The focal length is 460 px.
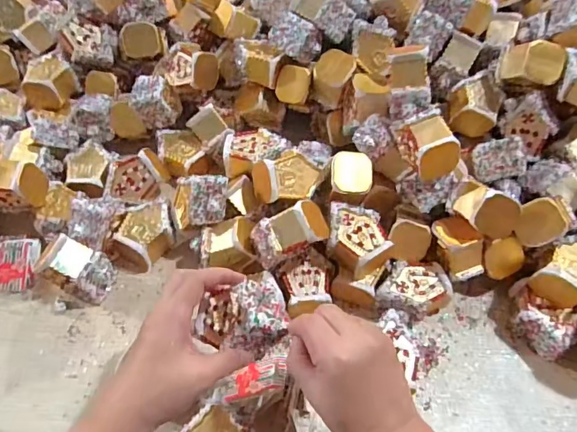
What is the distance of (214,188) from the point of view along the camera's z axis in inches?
20.83

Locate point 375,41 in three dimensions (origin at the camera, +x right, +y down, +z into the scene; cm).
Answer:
(11.6, -23.5, 61.9)

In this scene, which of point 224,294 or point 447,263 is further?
point 447,263

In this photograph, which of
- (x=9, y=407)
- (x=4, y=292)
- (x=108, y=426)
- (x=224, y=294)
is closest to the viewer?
(x=108, y=426)

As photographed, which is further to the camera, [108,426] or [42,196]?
[42,196]

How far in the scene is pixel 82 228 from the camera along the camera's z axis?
522 mm

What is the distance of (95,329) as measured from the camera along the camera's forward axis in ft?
1.714

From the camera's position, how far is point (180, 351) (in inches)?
13.61

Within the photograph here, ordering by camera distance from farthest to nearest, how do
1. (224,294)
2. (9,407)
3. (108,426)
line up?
1. (9,407)
2. (224,294)
3. (108,426)

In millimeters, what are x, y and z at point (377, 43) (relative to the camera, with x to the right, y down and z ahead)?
(120, -232, 619)

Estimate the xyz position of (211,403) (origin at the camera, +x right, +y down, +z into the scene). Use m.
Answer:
(-0.075, 0.181, 0.440)

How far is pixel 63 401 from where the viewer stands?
474mm

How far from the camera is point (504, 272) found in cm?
54.9

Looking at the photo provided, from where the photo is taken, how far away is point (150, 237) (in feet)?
1.789

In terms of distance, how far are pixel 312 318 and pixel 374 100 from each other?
0.347 meters

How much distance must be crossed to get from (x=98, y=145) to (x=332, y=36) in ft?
1.160

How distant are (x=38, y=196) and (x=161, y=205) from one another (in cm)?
14.6

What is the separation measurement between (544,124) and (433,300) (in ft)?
0.863

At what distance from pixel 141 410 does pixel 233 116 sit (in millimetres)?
465

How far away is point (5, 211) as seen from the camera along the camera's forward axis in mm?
569

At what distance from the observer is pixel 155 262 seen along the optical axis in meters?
0.570

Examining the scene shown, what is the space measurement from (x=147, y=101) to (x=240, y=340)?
1.209ft

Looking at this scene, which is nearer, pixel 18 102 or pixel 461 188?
pixel 461 188
